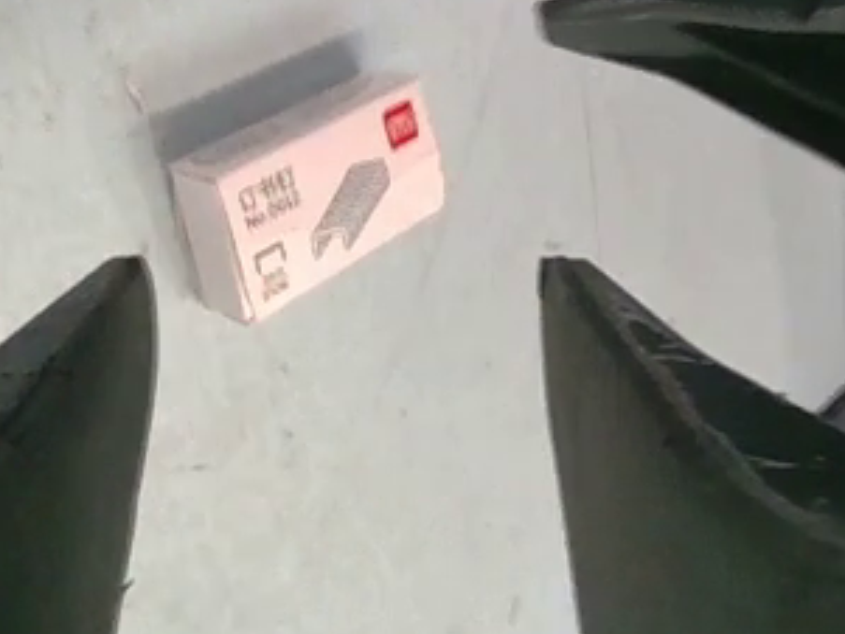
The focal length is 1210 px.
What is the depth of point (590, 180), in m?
0.319
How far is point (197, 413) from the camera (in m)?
0.238
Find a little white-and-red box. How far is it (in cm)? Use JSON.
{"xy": [304, 192], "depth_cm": 22.8}
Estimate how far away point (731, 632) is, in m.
0.075
